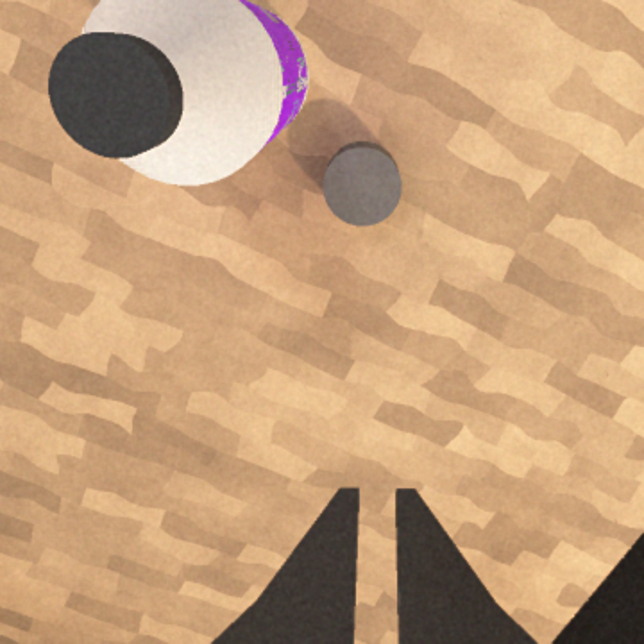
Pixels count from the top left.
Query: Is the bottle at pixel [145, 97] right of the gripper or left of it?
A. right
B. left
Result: B.
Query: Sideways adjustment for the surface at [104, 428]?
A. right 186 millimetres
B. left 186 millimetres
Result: B.
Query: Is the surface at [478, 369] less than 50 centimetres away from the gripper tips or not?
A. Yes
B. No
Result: A.
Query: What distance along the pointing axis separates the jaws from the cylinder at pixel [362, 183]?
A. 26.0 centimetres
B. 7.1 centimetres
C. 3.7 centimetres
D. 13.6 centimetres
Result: A.
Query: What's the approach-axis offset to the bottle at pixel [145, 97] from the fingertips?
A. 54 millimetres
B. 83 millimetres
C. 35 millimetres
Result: B.
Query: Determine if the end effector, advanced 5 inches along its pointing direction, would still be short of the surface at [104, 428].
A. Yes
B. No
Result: A.
